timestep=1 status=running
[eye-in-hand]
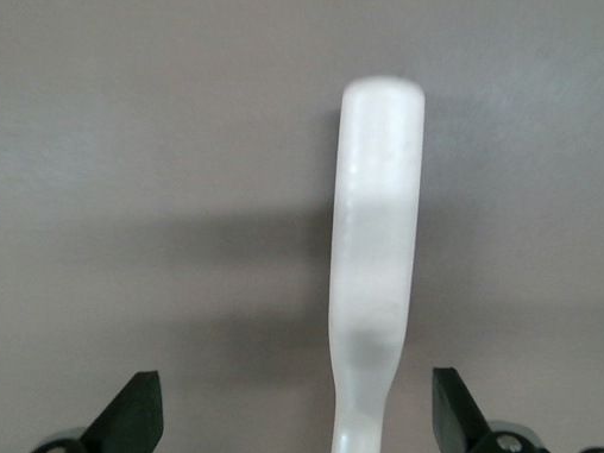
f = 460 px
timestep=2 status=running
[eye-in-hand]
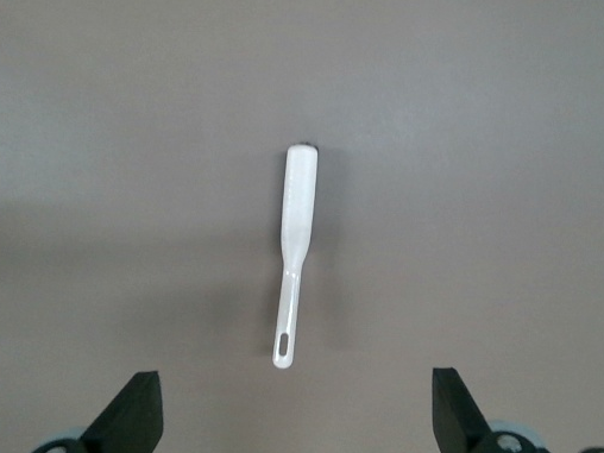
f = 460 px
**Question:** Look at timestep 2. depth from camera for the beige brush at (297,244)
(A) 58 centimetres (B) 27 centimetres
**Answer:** (A) 58 centimetres

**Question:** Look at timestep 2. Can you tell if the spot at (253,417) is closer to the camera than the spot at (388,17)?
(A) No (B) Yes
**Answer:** (A) No

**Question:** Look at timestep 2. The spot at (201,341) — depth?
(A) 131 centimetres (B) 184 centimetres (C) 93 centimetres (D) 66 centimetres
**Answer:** (D) 66 centimetres

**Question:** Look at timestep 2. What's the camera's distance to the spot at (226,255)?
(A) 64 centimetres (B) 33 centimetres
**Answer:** (A) 64 centimetres

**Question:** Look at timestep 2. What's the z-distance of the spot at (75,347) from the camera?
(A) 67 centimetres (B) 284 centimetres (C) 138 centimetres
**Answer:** (A) 67 centimetres

